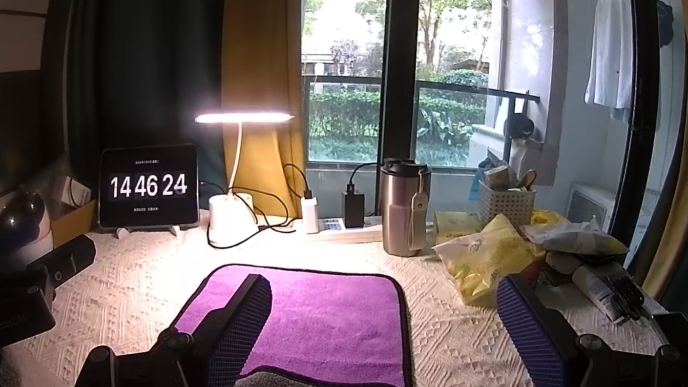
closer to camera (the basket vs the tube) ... The tube
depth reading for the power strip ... 59.6 cm
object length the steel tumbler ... 17.7 cm
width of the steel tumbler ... 8.5 cm
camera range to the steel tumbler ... 53.3 cm
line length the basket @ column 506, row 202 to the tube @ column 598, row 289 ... 24.8 cm
